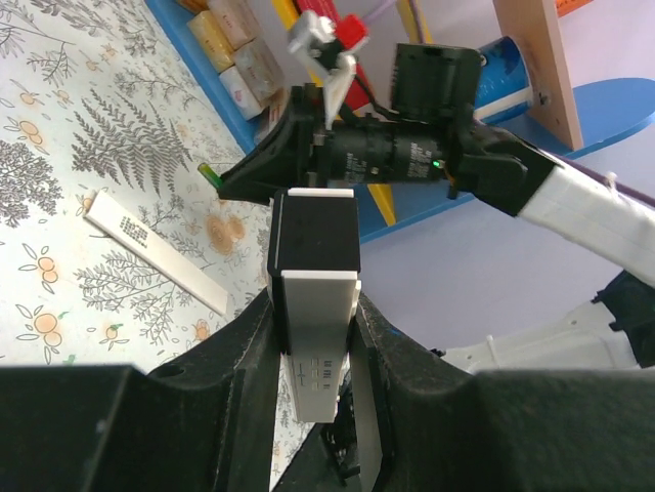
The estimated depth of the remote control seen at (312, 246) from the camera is 98 millimeters.
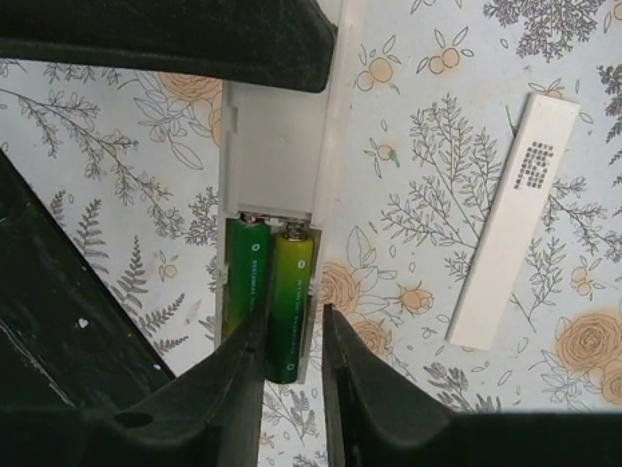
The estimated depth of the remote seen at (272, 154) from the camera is 123 millimeters.
